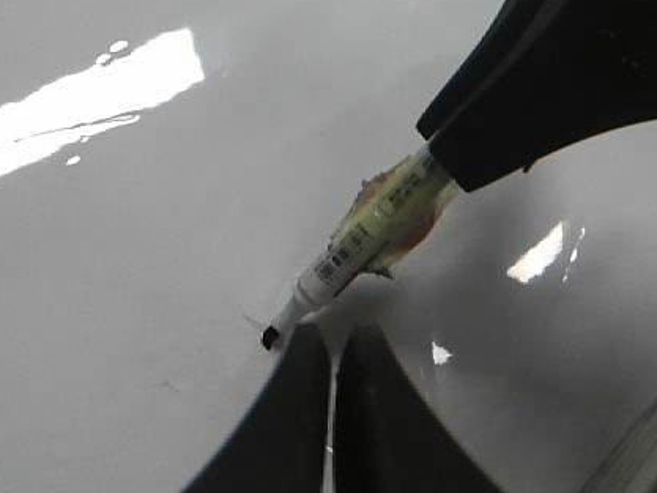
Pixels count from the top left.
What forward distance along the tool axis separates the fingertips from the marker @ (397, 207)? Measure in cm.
13.2
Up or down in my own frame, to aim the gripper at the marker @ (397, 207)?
down
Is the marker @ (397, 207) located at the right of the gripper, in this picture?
Yes.
